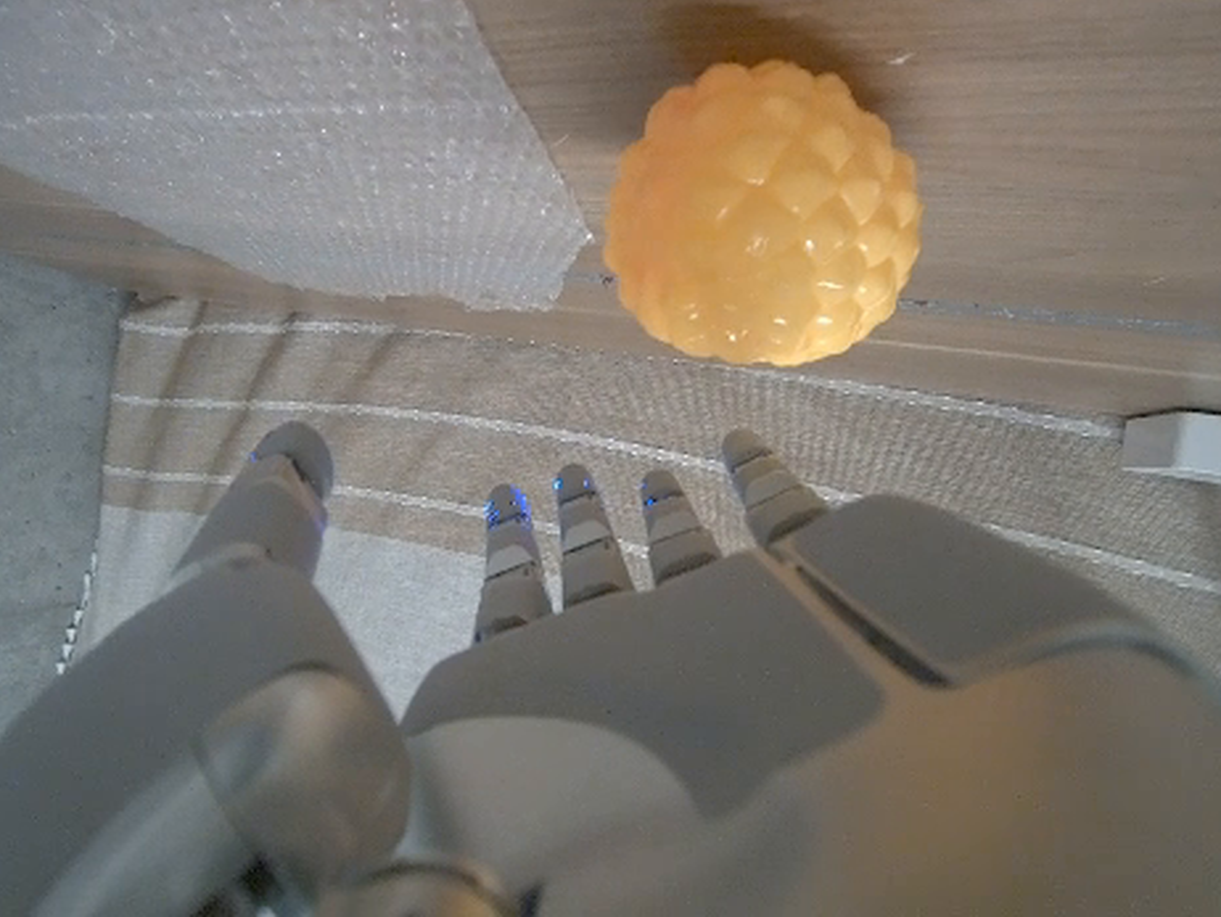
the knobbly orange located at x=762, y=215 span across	3.9 in
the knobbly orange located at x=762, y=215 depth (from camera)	6.3 in
